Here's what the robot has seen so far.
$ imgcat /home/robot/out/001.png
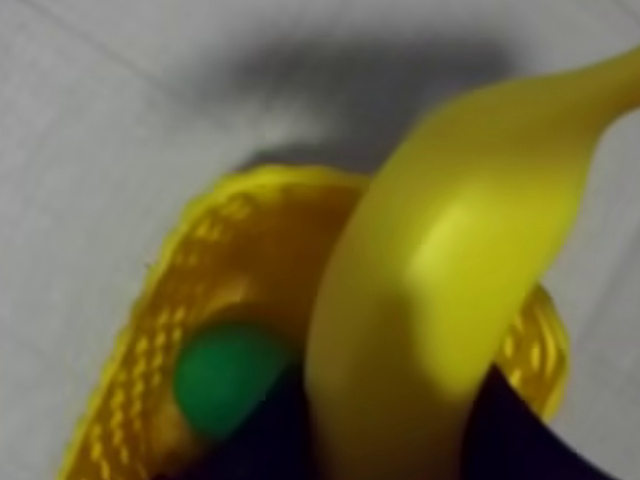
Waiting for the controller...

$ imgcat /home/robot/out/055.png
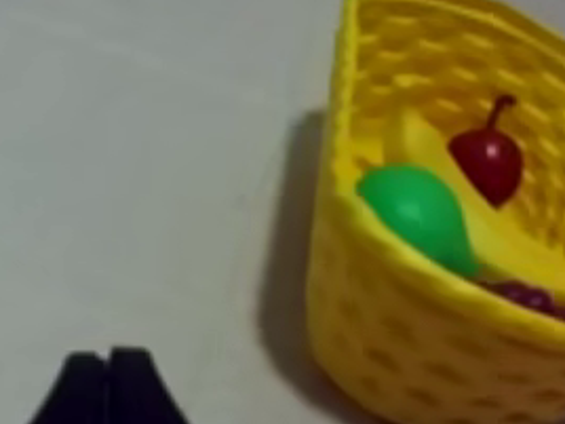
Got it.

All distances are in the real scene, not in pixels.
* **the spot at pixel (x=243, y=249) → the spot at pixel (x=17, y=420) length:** 0.139 meters.
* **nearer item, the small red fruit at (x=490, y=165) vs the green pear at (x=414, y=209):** The green pear.
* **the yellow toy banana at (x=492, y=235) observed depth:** 0.395 meters.
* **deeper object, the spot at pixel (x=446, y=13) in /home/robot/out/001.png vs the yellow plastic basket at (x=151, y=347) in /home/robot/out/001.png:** The spot at pixel (x=446, y=13) in /home/robot/out/001.png.
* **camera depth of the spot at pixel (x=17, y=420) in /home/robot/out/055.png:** 0.291 meters.
